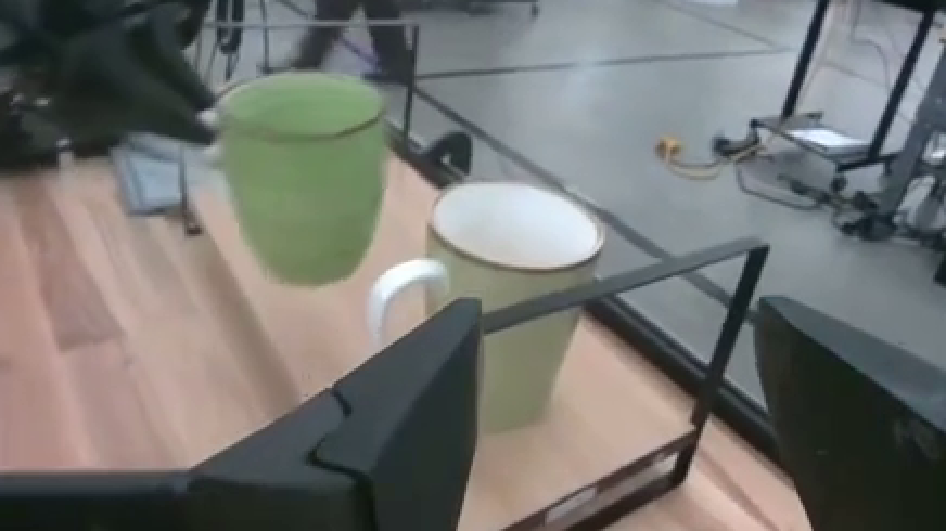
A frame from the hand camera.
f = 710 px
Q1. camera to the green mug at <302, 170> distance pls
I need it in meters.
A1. Roughly 0.360 meters.

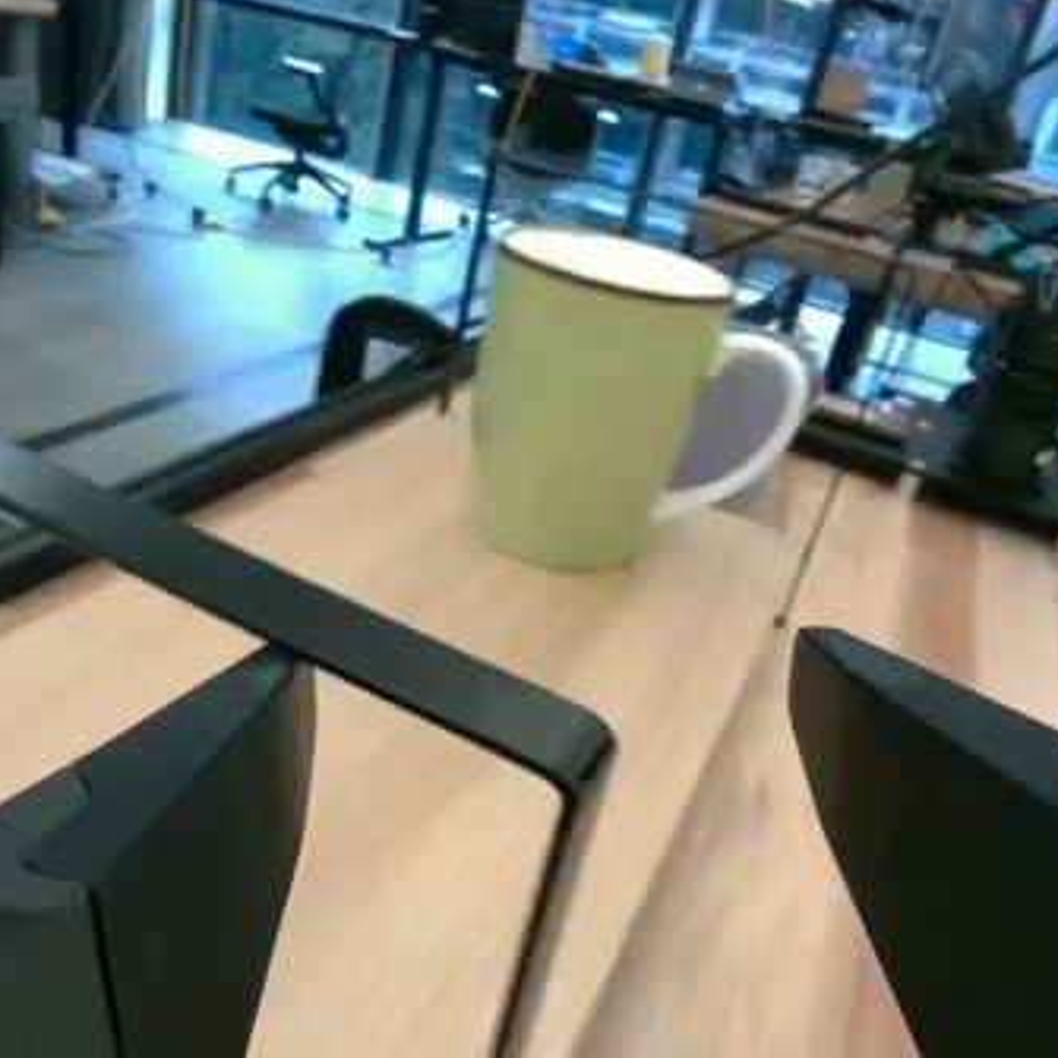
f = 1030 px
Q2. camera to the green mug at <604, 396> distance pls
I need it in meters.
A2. Roughly 0.370 meters.

